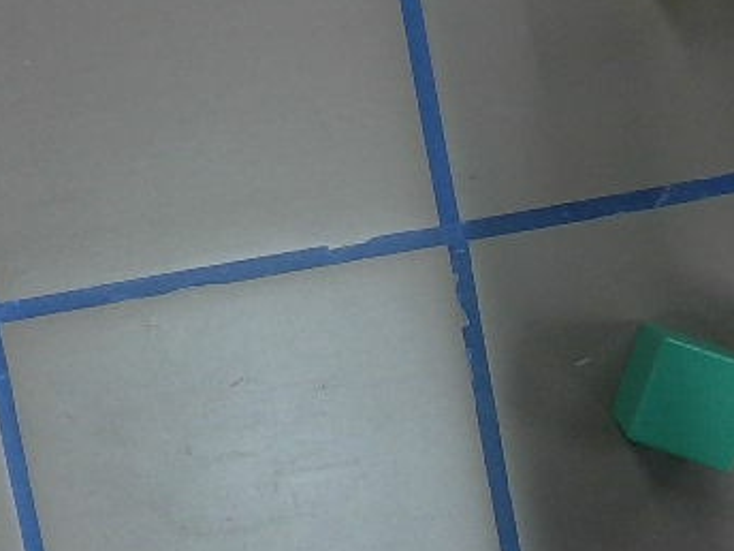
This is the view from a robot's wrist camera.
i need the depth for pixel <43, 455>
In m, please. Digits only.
0.506
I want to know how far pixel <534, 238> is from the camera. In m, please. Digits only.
0.478
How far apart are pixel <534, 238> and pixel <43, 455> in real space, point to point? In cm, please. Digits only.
26.8
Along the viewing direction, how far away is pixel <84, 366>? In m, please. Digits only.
0.500
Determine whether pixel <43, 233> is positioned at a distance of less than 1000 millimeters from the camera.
Yes.
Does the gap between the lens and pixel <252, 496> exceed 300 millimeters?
Yes.
